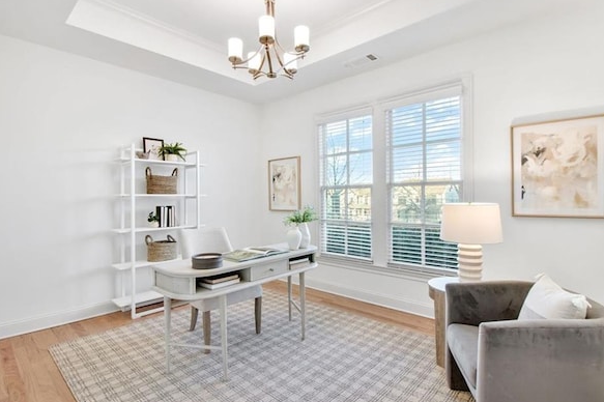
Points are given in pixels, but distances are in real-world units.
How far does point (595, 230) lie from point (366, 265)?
211 cm

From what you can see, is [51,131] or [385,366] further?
[51,131]

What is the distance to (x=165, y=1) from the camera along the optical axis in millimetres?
2875

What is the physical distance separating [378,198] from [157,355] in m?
2.74

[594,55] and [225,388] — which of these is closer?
[225,388]

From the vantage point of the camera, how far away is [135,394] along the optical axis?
2.04m

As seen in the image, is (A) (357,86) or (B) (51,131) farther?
(A) (357,86)

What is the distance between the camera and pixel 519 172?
281cm

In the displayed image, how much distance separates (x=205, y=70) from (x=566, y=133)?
359cm

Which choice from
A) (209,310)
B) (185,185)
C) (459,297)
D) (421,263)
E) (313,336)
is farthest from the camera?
(185,185)

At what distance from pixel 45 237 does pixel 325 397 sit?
120 inches

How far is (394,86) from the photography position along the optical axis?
3.65m

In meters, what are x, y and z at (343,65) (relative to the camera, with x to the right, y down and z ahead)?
(0.47, -1.53, 3.68)

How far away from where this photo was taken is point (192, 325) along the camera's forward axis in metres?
2.96

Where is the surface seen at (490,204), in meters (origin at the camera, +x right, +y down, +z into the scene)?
(1.36, 0.03, 2.33)

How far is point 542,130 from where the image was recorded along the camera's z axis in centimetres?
271

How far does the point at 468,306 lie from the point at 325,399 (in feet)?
3.54

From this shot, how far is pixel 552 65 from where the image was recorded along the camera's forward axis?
2.69m

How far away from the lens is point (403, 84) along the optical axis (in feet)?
11.7

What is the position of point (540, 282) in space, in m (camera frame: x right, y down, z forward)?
(1.38, 0.47, 1.87)

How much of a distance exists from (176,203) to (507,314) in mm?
3679

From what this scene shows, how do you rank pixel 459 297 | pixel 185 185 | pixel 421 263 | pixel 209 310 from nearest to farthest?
pixel 459 297
pixel 209 310
pixel 421 263
pixel 185 185

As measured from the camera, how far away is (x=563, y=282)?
104 inches
